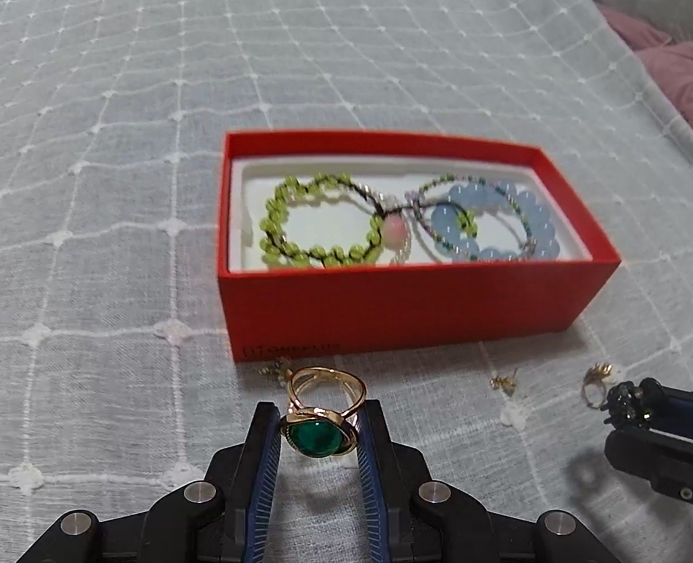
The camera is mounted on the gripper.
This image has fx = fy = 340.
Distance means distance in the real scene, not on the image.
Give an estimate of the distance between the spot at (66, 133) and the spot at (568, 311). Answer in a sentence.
The segment joining the spot at (66, 133) and the spot at (568, 311) has a length of 0.367 metres.

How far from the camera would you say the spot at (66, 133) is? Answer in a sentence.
The spot at (66, 133) is at a depth of 0.247 metres.

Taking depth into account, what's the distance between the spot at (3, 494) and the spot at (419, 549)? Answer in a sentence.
A string stretched from the spot at (3, 494) to the spot at (419, 549) would measure 0.160 metres.

